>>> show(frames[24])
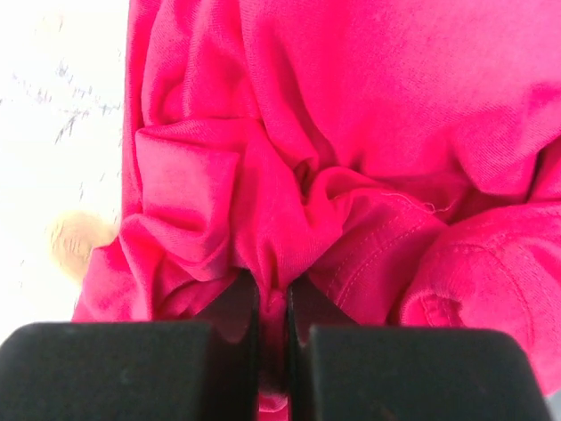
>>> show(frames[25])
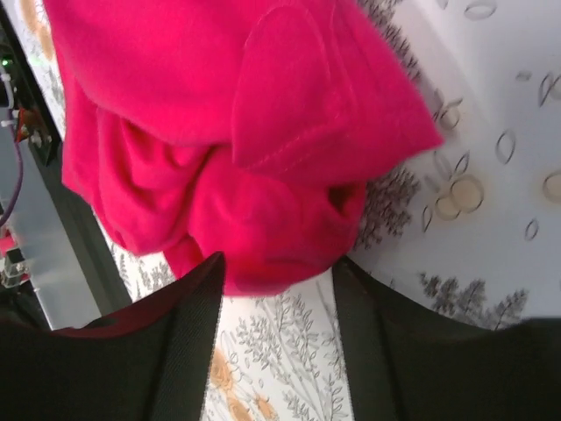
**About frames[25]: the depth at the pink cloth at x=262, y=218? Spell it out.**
Fourteen centimetres

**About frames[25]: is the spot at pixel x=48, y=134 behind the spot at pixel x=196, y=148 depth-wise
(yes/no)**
Yes

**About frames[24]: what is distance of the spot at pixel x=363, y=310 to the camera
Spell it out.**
Twelve centimetres

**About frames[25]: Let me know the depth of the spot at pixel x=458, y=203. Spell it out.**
Eleven centimetres

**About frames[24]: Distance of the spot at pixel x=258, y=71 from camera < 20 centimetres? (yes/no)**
Yes

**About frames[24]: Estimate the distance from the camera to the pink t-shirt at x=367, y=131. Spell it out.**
Twelve centimetres

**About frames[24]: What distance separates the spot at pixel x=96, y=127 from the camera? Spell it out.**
Fourteen centimetres

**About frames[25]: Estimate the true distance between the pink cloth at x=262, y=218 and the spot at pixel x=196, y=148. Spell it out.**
Four centimetres

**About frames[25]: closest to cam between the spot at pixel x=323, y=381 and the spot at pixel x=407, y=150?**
The spot at pixel x=407, y=150

